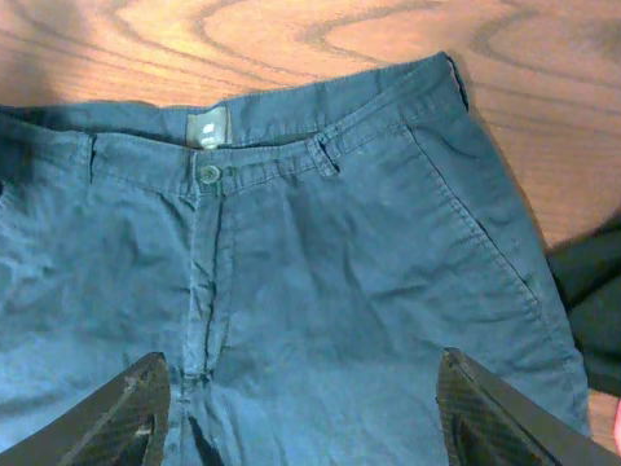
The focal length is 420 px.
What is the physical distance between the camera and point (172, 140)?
1.180 ft

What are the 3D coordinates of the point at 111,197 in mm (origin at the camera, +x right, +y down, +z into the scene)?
(-173, -31, 361)

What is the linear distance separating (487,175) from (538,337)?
119mm

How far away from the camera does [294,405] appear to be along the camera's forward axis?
30.8 cm

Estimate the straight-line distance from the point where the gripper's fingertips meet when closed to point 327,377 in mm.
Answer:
228

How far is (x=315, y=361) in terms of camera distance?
31.3cm

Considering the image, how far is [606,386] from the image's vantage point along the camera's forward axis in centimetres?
27.8

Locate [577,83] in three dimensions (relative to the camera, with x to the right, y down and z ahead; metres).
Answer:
(0.198, -0.111, 0.313)

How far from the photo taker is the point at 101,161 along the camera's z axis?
0.366 meters

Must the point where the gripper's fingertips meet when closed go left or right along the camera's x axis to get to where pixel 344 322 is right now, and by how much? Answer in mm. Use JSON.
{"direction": "right", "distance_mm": 28}

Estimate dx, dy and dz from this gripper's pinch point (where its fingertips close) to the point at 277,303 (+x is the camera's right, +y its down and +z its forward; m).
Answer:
(-0.023, 0.020, 0.231)

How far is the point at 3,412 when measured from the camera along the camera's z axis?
32.1 centimetres

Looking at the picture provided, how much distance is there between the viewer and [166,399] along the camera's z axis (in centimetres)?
9.3

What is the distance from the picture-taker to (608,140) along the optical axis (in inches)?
12.02

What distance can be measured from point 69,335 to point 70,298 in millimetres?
32

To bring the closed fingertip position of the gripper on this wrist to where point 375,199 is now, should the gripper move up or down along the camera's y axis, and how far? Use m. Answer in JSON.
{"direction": "up", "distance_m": 0.060}

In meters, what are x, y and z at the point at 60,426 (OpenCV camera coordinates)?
(-0.037, 0.029, 0.061)

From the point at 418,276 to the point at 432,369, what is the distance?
6.7 centimetres

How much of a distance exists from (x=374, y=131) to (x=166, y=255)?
198mm

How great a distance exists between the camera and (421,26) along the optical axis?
1.105 feet

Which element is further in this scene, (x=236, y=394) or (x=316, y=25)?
(x=316, y=25)

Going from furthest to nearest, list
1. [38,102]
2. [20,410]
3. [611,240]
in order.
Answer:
[38,102] → [20,410] → [611,240]

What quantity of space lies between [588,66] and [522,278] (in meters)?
0.167

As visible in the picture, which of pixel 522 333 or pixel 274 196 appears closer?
pixel 522 333

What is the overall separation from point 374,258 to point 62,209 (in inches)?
10.89

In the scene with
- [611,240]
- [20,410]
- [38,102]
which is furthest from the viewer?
[38,102]

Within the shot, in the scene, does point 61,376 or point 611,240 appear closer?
point 611,240
